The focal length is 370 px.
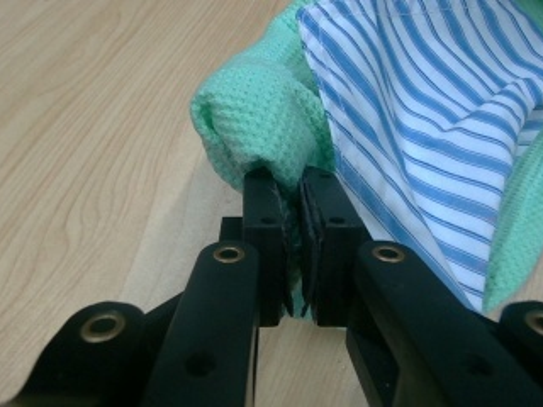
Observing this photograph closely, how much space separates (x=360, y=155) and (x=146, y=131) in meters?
0.122

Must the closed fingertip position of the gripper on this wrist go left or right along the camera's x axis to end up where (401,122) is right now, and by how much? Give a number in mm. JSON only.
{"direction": "right", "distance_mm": 41}

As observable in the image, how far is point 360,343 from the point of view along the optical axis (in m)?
0.076

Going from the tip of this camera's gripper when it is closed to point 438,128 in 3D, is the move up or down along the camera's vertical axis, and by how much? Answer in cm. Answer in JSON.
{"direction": "up", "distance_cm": 3.0}

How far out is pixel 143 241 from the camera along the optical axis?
0.158 m

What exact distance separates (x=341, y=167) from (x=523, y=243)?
0.256 feet

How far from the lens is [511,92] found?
143 mm

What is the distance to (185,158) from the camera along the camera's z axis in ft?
0.579

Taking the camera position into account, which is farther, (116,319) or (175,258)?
(175,258)

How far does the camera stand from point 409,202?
11.7 centimetres

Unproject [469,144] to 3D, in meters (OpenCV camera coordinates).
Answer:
(0.070, -0.021, 0.132)

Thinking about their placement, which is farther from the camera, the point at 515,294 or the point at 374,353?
the point at 515,294

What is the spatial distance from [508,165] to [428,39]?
0.056 meters

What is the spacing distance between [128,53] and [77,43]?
1.50 inches

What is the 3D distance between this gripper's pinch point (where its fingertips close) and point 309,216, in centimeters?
2.4

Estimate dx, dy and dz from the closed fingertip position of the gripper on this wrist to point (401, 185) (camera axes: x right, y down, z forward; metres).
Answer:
(0.034, -0.008, 0.005)

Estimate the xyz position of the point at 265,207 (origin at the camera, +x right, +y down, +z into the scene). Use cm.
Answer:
(-0.1, 0.1, 8.6)

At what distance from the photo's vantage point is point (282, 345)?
134mm

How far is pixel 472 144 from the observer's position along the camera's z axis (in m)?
0.132

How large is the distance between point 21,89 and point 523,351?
0.256m

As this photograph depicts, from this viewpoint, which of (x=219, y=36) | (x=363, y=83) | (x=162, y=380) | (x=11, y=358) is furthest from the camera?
(x=219, y=36)

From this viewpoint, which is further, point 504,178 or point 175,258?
point 175,258

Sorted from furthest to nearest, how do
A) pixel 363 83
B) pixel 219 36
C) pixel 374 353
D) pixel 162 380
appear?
pixel 219 36 > pixel 363 83 > pixel 374 353 > pixel 162 380

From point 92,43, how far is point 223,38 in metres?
0.083

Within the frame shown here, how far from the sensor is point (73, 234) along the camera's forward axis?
0.532 ft

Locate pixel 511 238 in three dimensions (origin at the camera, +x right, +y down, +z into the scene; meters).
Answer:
(0.085, 0.012, 0.132)

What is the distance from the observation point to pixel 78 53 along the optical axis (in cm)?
22.0
